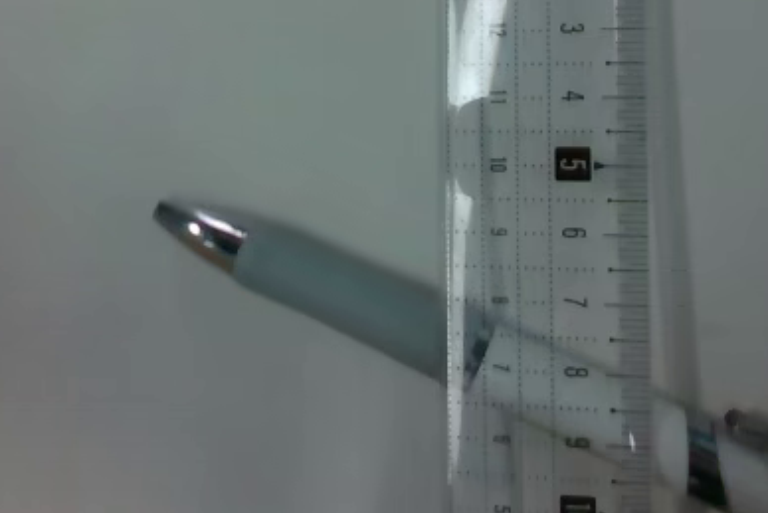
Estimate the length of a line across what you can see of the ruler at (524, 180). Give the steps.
Physical span ≈ 3.0 cm
Opposite edges: (447, 182), (645, 179)
Apparent span = √((645 - 447)² + (182 - 179)²) = 198 px
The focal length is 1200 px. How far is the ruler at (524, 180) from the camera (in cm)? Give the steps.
Distance = focal length · physical span / apparent span = 1200 · 3.0 / 198 = 18.2 cm
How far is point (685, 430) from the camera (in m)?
0.180
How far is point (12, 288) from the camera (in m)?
0.213
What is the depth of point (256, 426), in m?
0.204
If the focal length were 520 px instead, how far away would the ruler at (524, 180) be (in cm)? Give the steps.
Distance = focal length · physical span / apparent span = 520 · 3.0 / 198 = 7.9 cm
